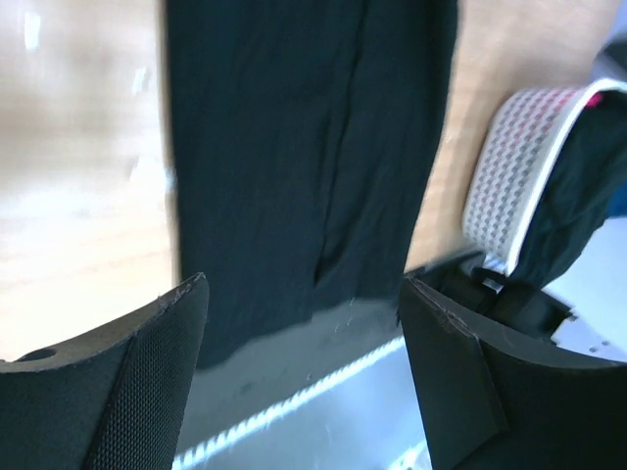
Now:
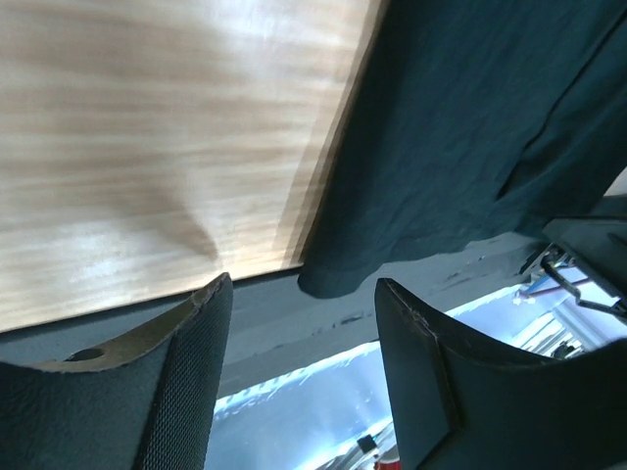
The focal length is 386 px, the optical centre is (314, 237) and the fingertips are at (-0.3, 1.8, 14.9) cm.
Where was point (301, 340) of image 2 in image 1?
[211, 410]
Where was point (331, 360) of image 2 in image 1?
[250, 425]
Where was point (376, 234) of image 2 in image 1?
[227, 320]
